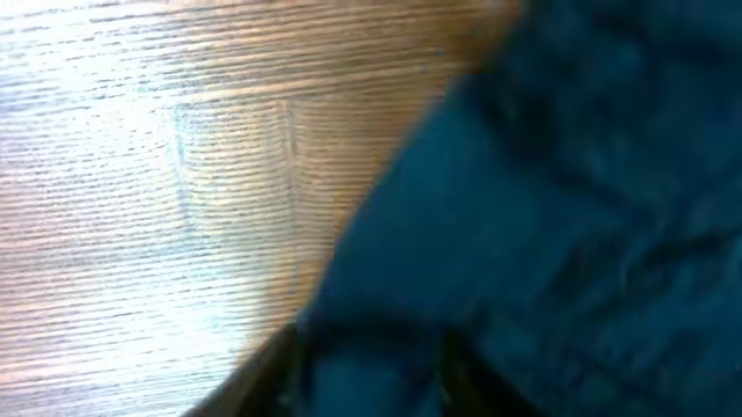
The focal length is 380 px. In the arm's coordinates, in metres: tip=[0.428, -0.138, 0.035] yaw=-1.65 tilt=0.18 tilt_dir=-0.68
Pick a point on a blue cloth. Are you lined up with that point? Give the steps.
Blue cloth: at (557, 174)
Spot straight below the gripper: (358, 268)
Gap right in the picture ≈ 0.070 m
Gap up in the picture ≈ 0.034 m
Picture right, in the arm's axes = (cos(yaw), sin(yaw)) = (cos(-1.65), sin(-1.65)) = (-0.079, -0.997)
Picture up, in the arm's axes = (-sin(yaw), cos(yaw)) = (0.997, -0.079)
Move = gap right × picture right + gap up × picture up = 0.070 × (-0.079, -0.997) + 0.034 × (0.997, -0.079) = (0.028, -0.072) m
New position = tip + move = (0.428, -0.138) + (0.028, -0.072) = (0.456, -0.210) m
Length of the move = √(0.028² + (-0.072)²) = 0.077 m
Lined up (within 0.02 m)? 0.077 ≥ 0.02, so no
